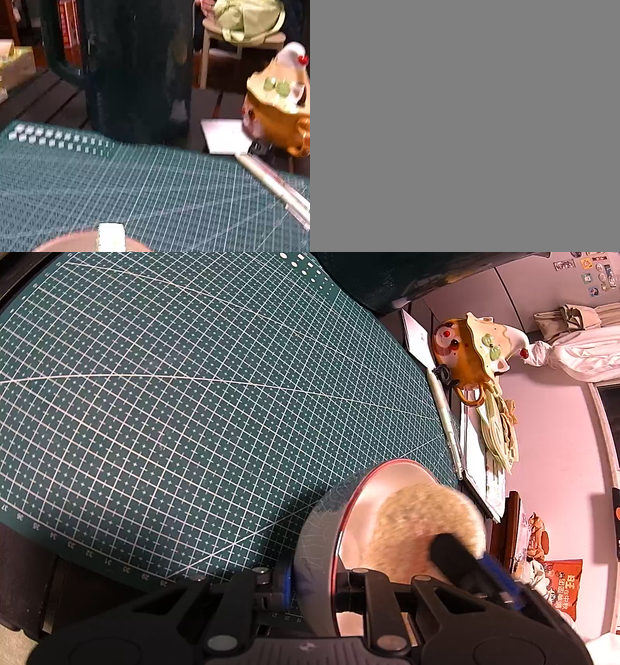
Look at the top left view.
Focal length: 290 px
**Need the farther of the tall dark green jug at 135,53 and the surface at 68,68 from the camera.**
surface at 68,68

**What distance is the orange figurine pot at 282,109 from the camera at in cm?**
33.2

**Please report the distance between the lens and the surface at 224,82. Report lengths in cm.**
160.3

**Estimate how far the surface at 224,82 lies from the tall dark green jug at 135,53 in the physical scene. Report lengths in cm.**
135.3

**The surface at 254,226 and the surface at 192,147: which of them is farther from the lens?**
surface at 192,147

